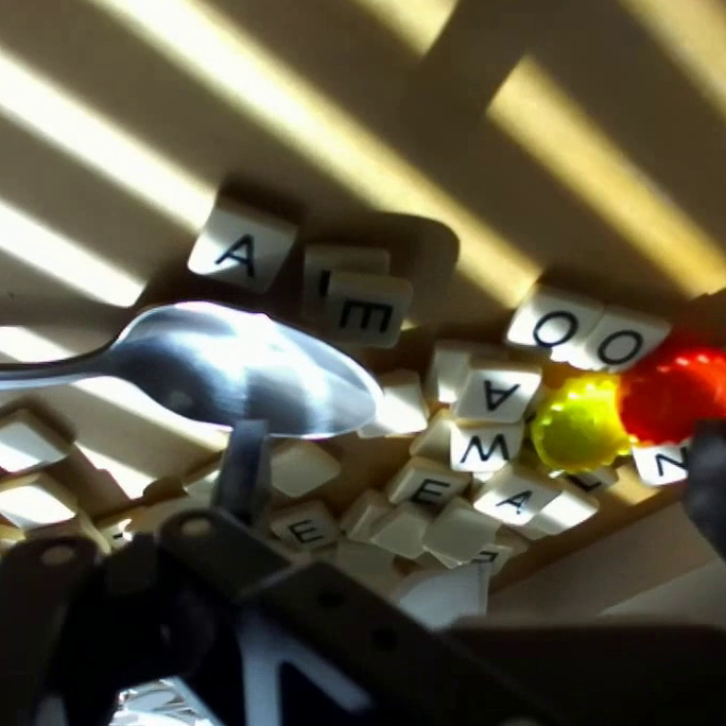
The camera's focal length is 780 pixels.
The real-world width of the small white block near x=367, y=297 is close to 1.8 centimetres.
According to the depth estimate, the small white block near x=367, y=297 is 17.2 centimetres from the camera.
